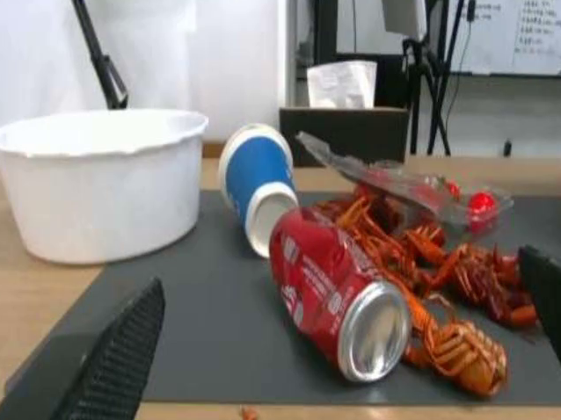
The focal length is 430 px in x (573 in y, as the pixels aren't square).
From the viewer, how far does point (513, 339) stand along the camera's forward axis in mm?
314

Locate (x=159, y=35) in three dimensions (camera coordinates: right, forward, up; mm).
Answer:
(-232, 848, 252)

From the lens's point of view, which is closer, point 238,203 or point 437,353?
point 437,353

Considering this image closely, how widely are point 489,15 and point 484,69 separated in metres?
0.236

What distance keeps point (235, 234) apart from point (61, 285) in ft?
0.596

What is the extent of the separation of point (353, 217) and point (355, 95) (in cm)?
38.4

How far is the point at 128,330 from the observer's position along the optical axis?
98 millimetres

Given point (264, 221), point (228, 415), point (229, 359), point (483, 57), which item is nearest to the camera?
point (228, 415)

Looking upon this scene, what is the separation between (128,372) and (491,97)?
3.127 m

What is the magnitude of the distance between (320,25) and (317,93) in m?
0.233

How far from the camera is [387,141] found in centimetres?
76.8

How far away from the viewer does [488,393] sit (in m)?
0.253

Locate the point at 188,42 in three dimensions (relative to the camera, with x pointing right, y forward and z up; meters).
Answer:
(-0.176, 0.846, 0.242)

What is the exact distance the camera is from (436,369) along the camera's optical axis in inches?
11.07

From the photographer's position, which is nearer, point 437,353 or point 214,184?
point 437,353

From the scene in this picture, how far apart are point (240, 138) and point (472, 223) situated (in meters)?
0.281

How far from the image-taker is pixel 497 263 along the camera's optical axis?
0.375 meters

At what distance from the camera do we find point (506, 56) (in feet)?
8.410

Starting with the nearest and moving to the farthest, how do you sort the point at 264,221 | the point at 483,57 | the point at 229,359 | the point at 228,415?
the point at 228,415 → the point at 229,359 → the point at 264,221 → the point at 483,57

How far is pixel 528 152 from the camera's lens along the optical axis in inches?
113.71

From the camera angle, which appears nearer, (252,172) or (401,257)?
(401,257)

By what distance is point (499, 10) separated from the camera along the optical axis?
8.215 ft

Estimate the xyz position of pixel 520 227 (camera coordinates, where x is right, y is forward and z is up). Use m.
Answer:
(0.301, 0.517, -0.016)
